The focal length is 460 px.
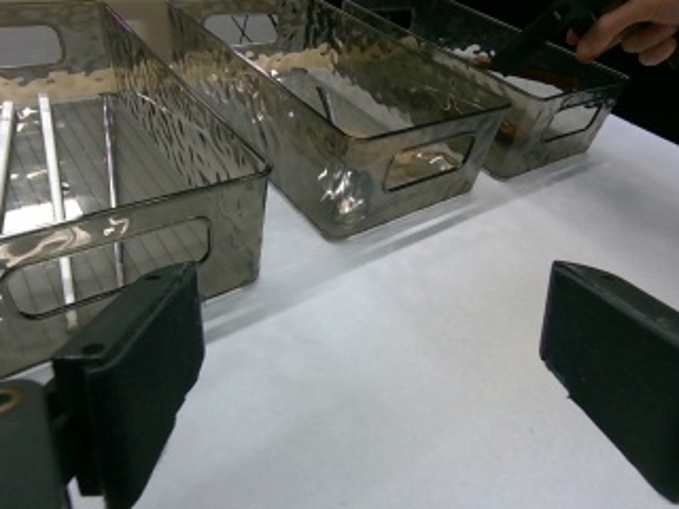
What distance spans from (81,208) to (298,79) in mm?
285

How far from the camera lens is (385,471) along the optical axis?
7.75 inches

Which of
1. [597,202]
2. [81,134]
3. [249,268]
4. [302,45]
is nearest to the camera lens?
[249,268]

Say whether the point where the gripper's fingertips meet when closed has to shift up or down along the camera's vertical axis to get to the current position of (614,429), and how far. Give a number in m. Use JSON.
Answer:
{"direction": "down", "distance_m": 0.024}

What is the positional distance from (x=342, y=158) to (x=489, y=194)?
0.565 ft

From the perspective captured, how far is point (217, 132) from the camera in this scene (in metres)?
0.255

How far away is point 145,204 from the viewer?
7.30 inches

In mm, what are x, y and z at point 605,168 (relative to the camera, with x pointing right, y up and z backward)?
(263, 85, -453)

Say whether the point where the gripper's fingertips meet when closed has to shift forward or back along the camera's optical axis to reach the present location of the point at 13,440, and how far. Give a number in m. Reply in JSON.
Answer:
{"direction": "back", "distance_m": 0.064}

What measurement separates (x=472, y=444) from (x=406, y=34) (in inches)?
14.26

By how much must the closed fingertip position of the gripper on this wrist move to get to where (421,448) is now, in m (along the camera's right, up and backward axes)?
(0.028, -0.080, -0.094)

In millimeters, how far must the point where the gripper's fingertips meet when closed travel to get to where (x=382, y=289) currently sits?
167

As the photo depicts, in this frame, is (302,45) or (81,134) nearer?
(81,134)

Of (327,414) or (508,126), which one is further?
(508,126)

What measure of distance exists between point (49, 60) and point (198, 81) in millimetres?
113

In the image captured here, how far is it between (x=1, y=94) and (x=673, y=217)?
1.860 feet

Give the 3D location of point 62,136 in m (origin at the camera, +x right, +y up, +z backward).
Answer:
(-0.207, 0.088, -0.340)

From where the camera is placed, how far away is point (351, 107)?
1.504ft

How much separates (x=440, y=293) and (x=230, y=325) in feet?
0.420

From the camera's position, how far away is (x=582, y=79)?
1.507 feet

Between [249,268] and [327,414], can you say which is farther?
[249,268]

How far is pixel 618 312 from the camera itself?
0.262ft

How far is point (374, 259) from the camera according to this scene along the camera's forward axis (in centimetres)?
29.9

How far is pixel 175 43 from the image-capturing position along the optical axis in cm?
39.8

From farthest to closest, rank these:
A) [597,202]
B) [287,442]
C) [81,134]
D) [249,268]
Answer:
[597,202] → [81,134] → [249,268] → [287,442]

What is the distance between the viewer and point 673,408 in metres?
0.070

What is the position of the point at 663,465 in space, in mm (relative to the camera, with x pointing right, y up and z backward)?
(52, -34, -73)
